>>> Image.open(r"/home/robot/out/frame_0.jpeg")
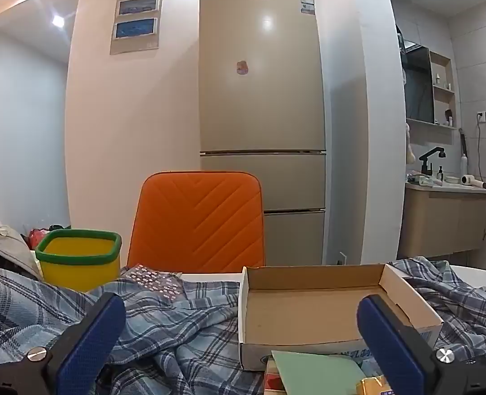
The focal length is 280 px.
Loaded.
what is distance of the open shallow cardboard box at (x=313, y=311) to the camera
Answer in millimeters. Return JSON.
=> {"value_mm": 352}
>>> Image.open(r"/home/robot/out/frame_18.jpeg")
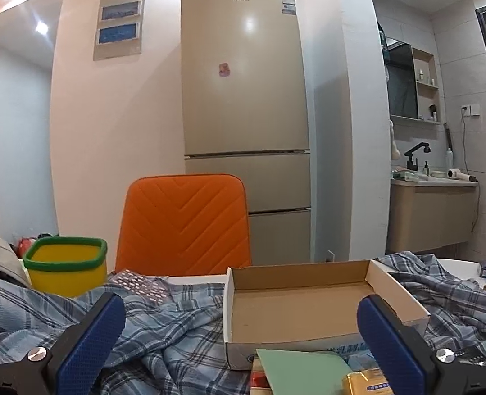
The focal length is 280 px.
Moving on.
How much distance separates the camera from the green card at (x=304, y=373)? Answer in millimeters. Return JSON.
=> {"value_mm": 198}
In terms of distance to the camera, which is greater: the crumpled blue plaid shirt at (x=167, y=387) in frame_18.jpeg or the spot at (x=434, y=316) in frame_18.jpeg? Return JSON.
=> {"value": "spot at (x=434, y=316) in frame_18.jpeg"}
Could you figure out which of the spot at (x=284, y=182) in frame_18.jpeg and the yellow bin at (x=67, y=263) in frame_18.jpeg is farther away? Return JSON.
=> {"value": "spot at (x=284, y=182) in frame_18.jpeg"}
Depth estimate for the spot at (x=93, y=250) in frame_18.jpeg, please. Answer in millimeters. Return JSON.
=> {"value_mm": 410}
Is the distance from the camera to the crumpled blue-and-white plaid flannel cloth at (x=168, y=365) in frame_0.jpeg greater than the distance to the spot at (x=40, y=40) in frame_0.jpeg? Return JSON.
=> {"value": false}
